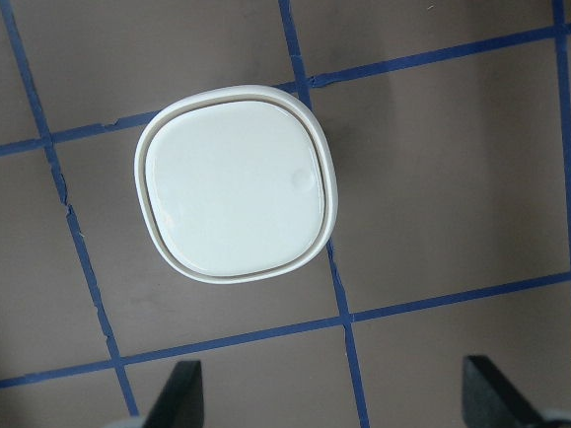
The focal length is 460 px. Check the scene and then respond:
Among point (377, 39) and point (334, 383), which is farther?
point (334, 383)

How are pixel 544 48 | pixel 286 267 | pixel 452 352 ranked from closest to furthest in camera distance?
pixel 286 267 → pixel 544 48 → pixel 452 352

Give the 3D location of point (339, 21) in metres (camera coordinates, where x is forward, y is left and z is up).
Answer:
(0.396, -0.048, 0.170)

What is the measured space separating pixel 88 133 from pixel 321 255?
24.9 centimetres

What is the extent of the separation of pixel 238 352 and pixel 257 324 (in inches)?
1.51

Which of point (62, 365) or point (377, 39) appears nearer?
point (377, 39)

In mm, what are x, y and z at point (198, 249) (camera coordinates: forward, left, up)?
(310, 58, -24)

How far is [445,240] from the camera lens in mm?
447

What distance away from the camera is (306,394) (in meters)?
0.494

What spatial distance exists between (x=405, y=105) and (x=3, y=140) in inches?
14.70

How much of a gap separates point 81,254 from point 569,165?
481mm

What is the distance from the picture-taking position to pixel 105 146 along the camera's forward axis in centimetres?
42.9

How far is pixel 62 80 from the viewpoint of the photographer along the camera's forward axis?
41.4 cm

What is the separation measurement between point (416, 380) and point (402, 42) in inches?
13.53

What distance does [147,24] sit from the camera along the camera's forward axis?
1.314 ft

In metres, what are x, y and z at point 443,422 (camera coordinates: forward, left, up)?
(0.500, -0.173, -0.229)

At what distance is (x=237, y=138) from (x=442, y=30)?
0.230 m

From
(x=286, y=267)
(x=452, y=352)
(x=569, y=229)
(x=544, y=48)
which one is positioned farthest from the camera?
(x=452, y=352)

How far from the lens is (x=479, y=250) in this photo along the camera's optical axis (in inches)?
17.67

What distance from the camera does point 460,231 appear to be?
44.4 cm

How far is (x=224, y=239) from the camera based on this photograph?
12.14 inches

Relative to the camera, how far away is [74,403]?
50.2 cm

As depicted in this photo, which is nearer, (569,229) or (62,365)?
(569,229)
